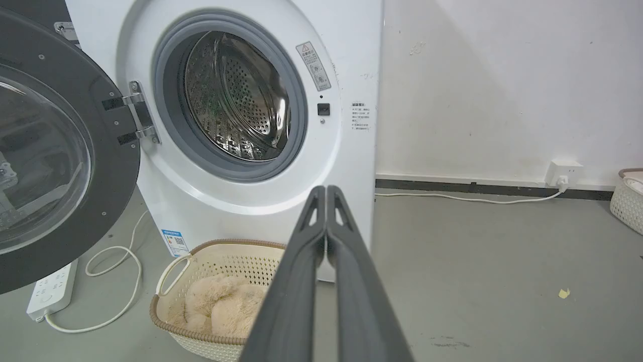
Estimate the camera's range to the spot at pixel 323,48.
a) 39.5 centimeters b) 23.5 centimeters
a
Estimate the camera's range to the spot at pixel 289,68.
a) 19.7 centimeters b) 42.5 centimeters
b
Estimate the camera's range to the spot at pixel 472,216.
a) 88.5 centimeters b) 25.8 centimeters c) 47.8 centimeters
a
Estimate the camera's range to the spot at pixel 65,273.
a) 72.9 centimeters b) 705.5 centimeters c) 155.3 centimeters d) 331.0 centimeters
a
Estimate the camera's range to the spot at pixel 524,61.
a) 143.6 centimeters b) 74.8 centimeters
b
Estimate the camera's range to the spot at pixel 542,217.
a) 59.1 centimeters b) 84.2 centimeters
b
